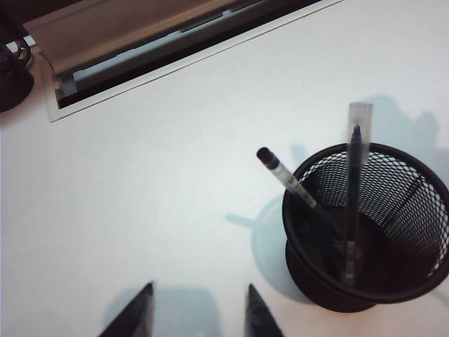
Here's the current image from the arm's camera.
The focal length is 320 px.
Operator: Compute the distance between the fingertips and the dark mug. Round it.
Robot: 41 centimetres
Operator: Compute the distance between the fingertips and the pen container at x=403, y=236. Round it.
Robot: 18 centimetres
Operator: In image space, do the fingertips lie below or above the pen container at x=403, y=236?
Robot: below
